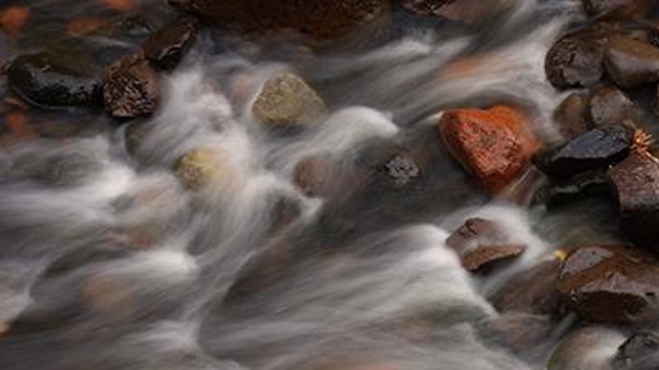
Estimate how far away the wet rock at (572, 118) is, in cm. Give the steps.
Endpoints: (570, 92), (570, 138)
Physical size: about 32.8 cm
Size in the image = 138 - 92 = 46 px
Focal length: about 890 px
Depth = focal length * physical size / size in the image = 890 * 32.8 / 46 = 634.6 cm
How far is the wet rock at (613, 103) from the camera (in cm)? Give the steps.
Endpoints: (587, 105), (633, 105)
Physical size: about 33.2 cm
Size in the image = 633 - 587 = 46 px
Depth = focal length * physical size / size in the image = 890 * 33.2 / 46 = 642.3 cm
